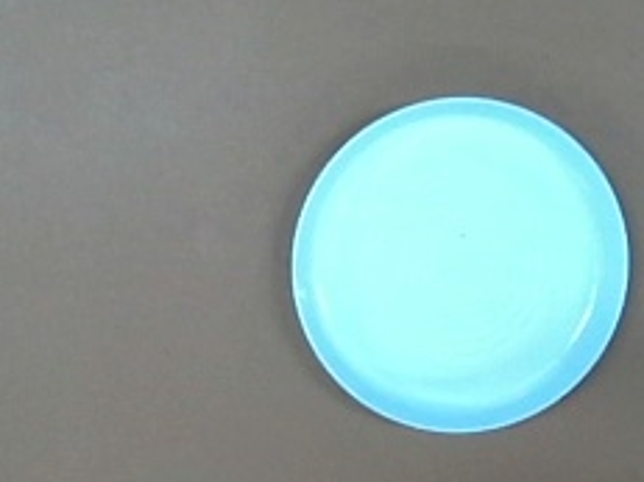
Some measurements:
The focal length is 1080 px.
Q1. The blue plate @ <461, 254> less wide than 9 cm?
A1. No

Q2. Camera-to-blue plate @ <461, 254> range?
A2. 61.0 cm

